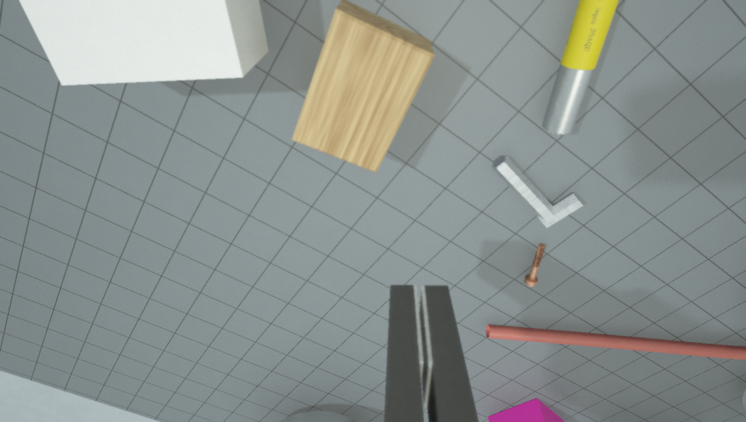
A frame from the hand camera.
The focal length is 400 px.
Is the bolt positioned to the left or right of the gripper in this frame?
I'd say right.
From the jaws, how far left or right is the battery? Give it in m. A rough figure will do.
0.05 m to the right, approximately.
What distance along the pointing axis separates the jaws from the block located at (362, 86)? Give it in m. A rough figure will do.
About 0.04 m along the axis.
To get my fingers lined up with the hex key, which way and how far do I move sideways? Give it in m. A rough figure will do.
0.05 m to the right, approximately.
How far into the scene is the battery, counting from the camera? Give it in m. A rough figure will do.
Looks like 0.12 m.
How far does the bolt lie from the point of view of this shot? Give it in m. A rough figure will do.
The depth is 0.19 m.
